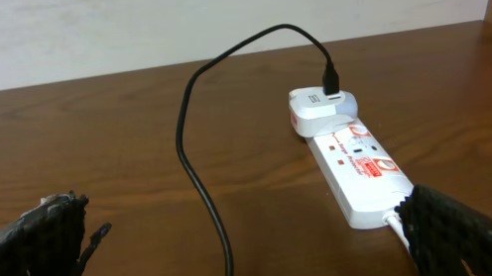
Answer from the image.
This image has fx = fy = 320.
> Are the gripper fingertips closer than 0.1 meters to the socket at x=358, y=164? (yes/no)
No.
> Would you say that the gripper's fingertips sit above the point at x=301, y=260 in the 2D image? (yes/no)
Yes.
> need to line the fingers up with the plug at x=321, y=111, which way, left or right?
It's right for the plug at x=321, y=111.
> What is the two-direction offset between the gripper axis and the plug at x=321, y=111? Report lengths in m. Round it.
Shift 0.09 meters right and 0.07 meters down.
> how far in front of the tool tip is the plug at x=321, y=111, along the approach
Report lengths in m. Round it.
The plug at x=321, y=111 is 0.23 meters ahead.
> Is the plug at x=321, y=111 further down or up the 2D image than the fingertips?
In the 2D image, the plug at x=321, y=111 appears further up.
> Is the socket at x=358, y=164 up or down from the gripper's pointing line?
Move the gripper down.
